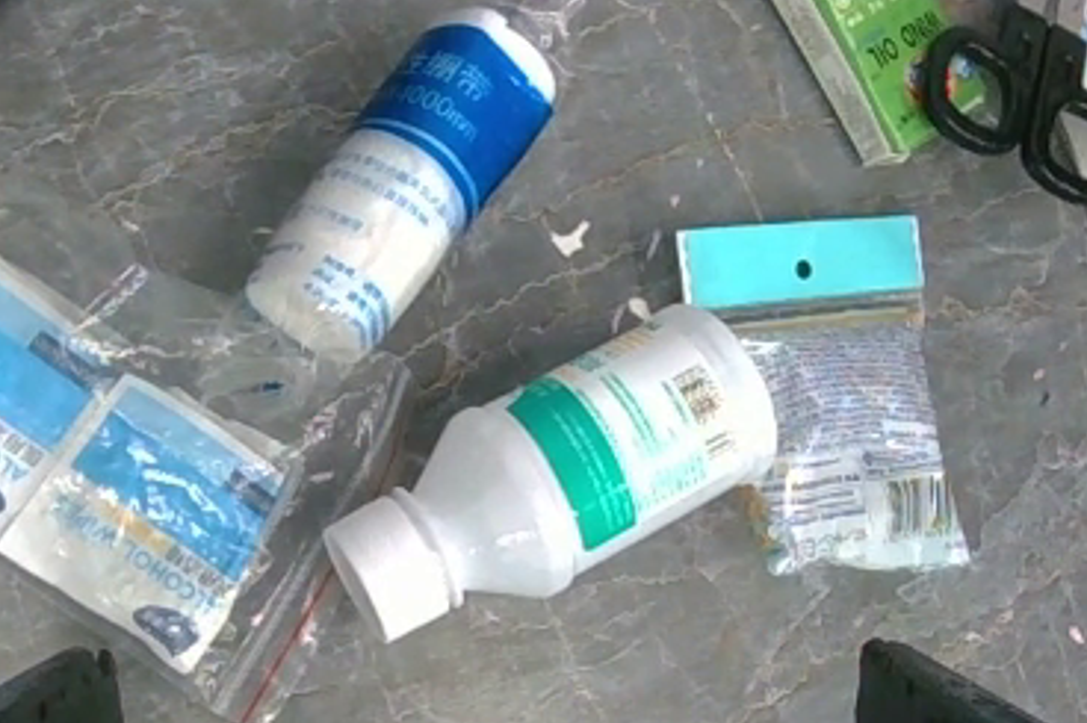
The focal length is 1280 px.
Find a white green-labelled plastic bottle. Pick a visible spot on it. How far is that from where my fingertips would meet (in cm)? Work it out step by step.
Where the fingertips would meet: pixel (482, 674), depth ≈ 14.9 cm
White green-labelled plastic bottle: pixel (586, 458), depth ≈ 27.1 cm
Forward = object depth − fingertip depth = 27.1 − 14.9 = 12.2 cm
Right of the fingertips ≈ 2.0 cm
Down from the fingertips ≈ -3.0 cm
Straight-line distance = √(forward² + right² + down²) = √(12.2² + 2.0² + (-3.0)²) = 12.7 cm
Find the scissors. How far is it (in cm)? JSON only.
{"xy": [1029, 66], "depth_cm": 33.1}
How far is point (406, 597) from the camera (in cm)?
26.8
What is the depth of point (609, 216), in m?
0.323
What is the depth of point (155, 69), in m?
0.291
